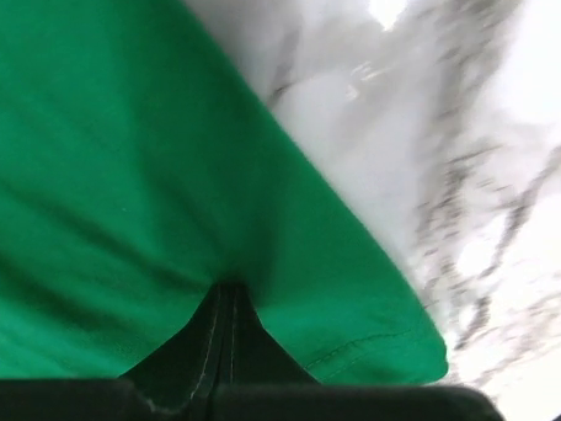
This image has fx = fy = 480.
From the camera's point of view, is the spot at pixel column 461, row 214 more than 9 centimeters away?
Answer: Yes
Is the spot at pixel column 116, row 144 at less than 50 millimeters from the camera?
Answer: No
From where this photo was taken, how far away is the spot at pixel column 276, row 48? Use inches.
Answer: About 3.9 inches
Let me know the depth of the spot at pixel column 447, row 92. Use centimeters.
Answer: About 10.6 centimeters
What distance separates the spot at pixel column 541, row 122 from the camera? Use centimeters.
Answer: About 11.2 centimeters
